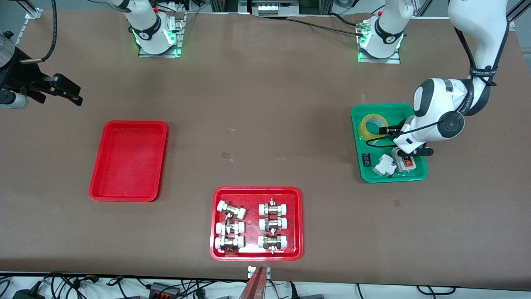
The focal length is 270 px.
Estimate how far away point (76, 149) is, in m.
1.121
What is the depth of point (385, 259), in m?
0.979
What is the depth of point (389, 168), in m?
1.052
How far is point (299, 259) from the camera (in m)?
0.971
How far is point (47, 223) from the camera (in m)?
1.025
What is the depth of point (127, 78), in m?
1.232
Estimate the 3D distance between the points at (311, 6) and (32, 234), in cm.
245.5
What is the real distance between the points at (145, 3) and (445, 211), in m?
1.418
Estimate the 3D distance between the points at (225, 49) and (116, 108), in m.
0.558
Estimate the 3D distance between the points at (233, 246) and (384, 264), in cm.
54.8
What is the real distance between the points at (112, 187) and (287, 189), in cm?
68.8
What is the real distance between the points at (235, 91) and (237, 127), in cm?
17.4
